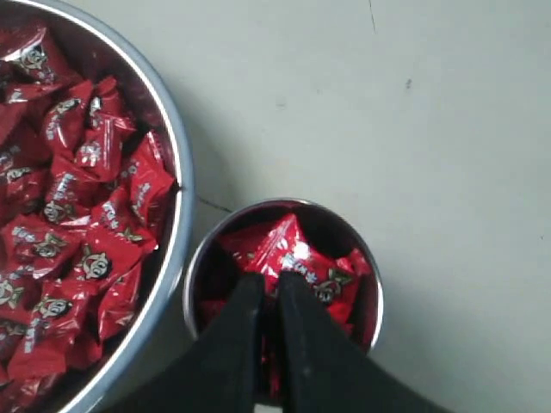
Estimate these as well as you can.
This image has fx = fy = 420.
[request] Could you estimate how far the point at (x=272, y=223) is from the camera? Give it in meters.
[reply] ~0.148 m
[request] Could you figure out which of the point at (x=485, y=172) and the point at (x=115, y=164) is farther away?
[reply] The point at (x=485, y=172)
[request] Has the point at (x=389, y=345) got more than 0.11 m of space between it and the camera?
[reply] Yes
[request] Please determine how far apart the point at (x=115, y=164) and the point at (x=512, y=388) are. Give it in meters.
[reply] ~0.226 m
[request] how far away is the point at (x=143, y=375) from the camera in this shot
Give it in meters.
[reply] ~0.201 m
[request] Please estimate how far the point at (x=272, y=223) lies from the point at (x=389, y=345). Give it in meters.
[reply] ~0.112 m
